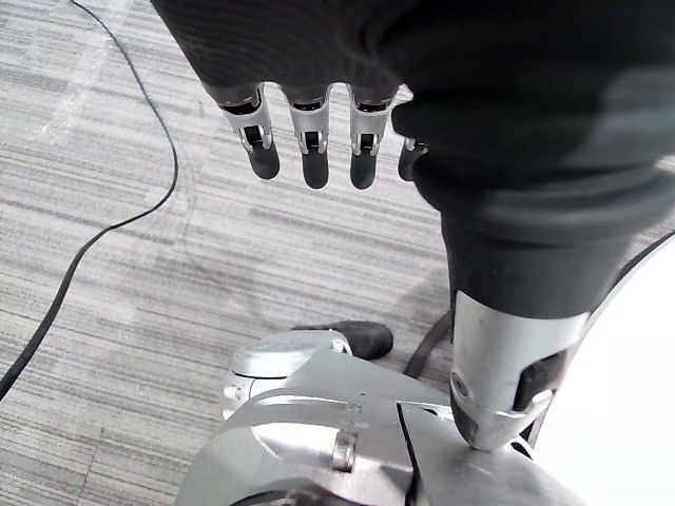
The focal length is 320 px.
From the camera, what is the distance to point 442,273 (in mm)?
600

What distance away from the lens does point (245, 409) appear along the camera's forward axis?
0.357ft

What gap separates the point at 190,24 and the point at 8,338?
734 mm

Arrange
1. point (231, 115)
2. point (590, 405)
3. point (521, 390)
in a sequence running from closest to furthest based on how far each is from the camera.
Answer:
point (521, 390) < point (231, 115) < point (590, 405)

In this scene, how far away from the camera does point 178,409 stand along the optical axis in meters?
0.525

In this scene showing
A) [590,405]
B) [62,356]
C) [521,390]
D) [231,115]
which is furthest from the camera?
[62,356]

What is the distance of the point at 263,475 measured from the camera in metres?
0.082

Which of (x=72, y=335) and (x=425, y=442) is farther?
(x=72, y=335)

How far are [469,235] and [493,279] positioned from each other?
0.035 ft

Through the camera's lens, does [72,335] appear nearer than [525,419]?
No

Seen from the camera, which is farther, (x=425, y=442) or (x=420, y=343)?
(x=420, y=343)

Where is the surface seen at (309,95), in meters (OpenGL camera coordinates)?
(-0.015, 0.068, -0.130)

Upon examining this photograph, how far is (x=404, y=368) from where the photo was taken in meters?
0.558

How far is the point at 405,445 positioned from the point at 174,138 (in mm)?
717

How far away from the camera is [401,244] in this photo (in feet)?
1.998

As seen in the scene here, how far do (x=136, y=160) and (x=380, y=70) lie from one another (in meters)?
0.703

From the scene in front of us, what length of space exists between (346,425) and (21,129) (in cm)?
88.6

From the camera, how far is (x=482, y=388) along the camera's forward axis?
0.083m

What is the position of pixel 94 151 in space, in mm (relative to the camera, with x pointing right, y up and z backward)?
(-494, 219, -624)

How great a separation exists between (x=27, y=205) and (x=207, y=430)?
1.749 ft

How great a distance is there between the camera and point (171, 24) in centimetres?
7.5

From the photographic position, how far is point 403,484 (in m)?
0.078

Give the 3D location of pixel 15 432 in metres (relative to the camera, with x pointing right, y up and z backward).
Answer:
(-0.539, -0.276, -0.507)
